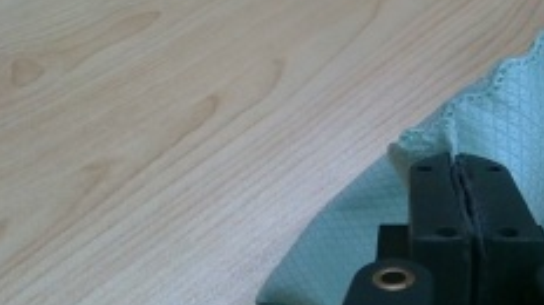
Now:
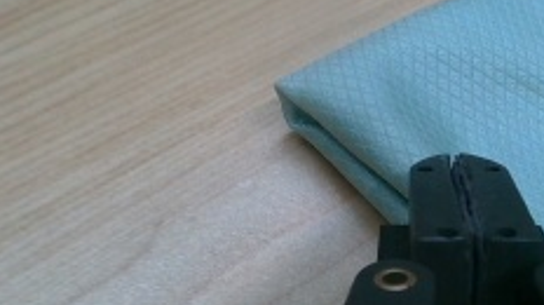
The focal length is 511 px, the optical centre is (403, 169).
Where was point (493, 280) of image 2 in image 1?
on the gripper
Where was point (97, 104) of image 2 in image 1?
out of view
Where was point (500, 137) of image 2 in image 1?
out of view
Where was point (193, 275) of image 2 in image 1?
out of view
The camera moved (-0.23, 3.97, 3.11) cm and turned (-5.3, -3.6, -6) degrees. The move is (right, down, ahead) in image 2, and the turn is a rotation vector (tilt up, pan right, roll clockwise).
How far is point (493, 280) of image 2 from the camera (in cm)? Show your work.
In image 1: it moves with the camera, so can't triangulate
Depth by eye ≈ 7.7 cm
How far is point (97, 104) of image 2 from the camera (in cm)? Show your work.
In image 1: out of view, so can't triangulate
Depth by eye ≈ 13.0 cm
